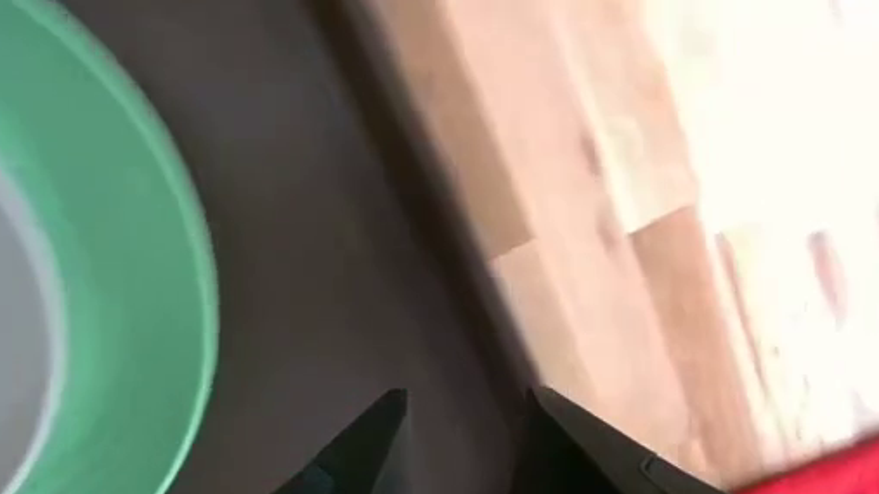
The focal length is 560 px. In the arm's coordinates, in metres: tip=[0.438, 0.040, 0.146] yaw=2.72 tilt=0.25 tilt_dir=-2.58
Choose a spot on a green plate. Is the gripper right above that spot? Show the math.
Green plate: at (2, 59)
Going straight down, the gripper lands at: (386, 302)
Gap right in the picture ≈ -0.140 m
Gap up in the picture ≈ 0.092 m
Picture right, in the arm's axes = (cos(yaw), sin(yaw)) = (cos(2.72), sin(2.72)) = (-0.912, 0.409)
Picture up, in the arm's axes = (-sin(yaw), cos(yaw)) = (-0.409, -0.912)
Move = gap right × picture right + gap up × picture up = -0.140 × (-0.912, 0.409) + 0.092 × (-0.409, -0.912) = (0.090, -0.141) m
Goal = tip + move = (0.438, 0.040) + (0.090, -0.141) = (0.528, -0.101) m
Length of the move = √(0.090² + (-0.141)²) = 0.167 m
Lined up (within 0.02 m)? 0.167 ≥ 0.02, so no
